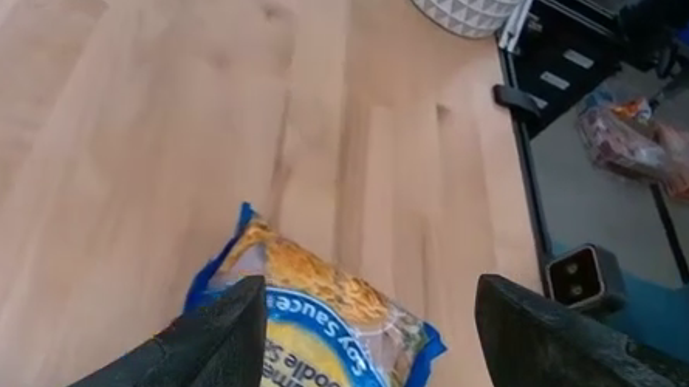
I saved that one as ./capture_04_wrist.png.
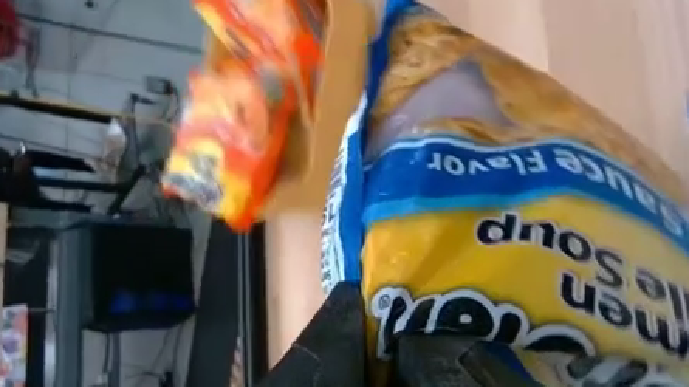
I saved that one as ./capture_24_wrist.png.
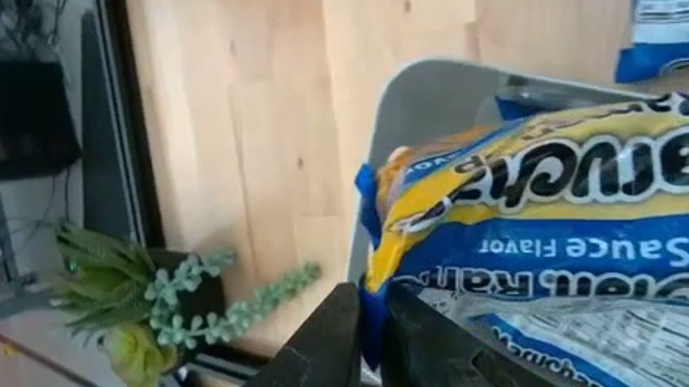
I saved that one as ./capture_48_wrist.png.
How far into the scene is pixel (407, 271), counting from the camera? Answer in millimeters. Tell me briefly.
101 millimeters.
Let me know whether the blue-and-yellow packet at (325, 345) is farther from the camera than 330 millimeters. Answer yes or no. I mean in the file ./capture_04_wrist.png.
no
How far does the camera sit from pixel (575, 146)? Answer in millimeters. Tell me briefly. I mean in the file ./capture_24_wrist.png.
I'd say 108 millimeters.
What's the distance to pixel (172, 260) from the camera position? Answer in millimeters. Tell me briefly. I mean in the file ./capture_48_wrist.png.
The depth is 357 millimeters.
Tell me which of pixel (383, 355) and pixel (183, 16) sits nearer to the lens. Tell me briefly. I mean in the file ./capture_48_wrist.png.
It's pixel (383, 355).
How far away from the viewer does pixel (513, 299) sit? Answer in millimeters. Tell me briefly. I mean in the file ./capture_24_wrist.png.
Approximately 84 millimeters.
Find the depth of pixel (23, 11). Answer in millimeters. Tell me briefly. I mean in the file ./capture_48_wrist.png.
The camera is 2296 millimeters from pixel (23, 11).
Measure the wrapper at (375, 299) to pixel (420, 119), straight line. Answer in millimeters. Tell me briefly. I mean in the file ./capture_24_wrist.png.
40 millimeters
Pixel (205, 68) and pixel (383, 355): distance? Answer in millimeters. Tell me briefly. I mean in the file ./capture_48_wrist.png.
324 millimeters
